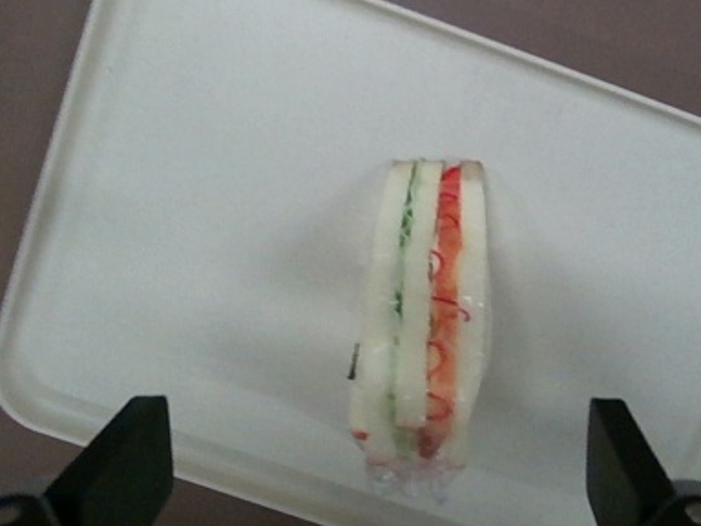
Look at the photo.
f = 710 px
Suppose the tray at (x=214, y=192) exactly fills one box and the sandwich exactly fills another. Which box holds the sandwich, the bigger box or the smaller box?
the smaller box
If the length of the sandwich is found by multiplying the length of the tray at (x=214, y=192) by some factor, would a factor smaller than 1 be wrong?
no
